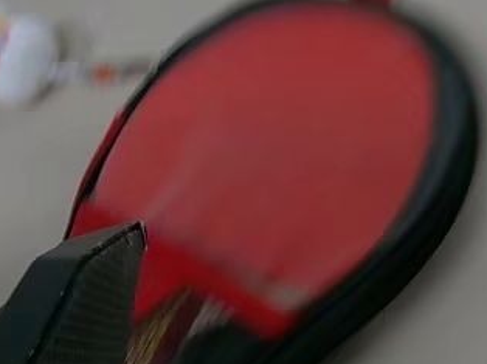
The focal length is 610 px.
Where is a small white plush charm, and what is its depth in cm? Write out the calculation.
Position in the image: (6, 61)
Edges: (30, 103), (56, 28)
Apparent size = √((56 - 30)² + (103 - 28)²) = 79 px
Real size ≈ 4.9 cm
Distance = focal length × real size / apparent size = 610 × 4.9 / 79 = 37.8 cm
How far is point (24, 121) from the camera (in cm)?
35.9
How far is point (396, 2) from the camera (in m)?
0.307
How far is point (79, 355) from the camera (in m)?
0.074
